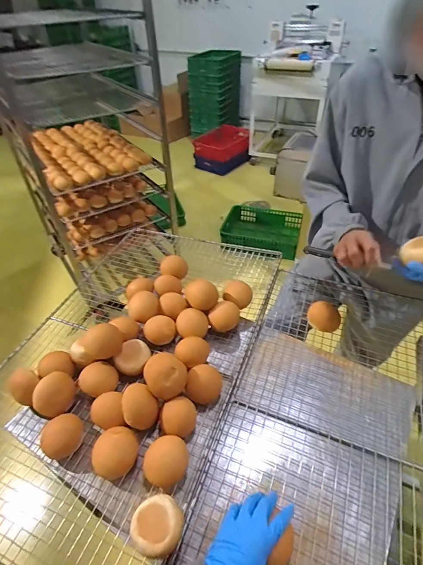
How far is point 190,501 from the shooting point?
0.562 m

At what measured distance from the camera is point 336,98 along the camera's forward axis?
76.3 centimetres

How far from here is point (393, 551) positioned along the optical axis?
503mm

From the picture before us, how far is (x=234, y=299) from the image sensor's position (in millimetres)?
846

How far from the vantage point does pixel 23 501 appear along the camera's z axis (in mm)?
573

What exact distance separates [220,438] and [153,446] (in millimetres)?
130

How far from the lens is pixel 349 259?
0.660 m

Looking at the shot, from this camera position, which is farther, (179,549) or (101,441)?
(101,441)

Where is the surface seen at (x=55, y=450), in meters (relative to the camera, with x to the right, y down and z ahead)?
(-0.290, 0.312, 0.615)

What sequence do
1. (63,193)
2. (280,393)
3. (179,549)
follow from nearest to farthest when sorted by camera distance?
1. (179,549)
2. (280,393)
3. (63,193)

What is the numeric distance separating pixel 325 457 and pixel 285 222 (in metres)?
2.090

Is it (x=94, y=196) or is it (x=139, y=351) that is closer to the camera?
(x=139, y=351)

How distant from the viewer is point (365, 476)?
57.6cm

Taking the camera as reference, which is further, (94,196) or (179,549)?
(94,196)

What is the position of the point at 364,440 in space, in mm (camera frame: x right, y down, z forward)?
(288, 297, 624)

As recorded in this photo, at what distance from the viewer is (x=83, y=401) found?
692 mm

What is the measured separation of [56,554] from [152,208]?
1.575 meters

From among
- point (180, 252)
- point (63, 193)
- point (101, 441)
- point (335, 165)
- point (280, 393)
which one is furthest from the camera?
point (180, 252)

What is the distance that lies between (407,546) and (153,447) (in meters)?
0.426

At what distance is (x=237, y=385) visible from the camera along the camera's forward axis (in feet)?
2.339

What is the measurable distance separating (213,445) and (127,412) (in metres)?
0.173

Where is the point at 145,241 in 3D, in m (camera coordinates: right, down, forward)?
(-0.386, -0.240, 1.931)

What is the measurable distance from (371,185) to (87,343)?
0.743 meters
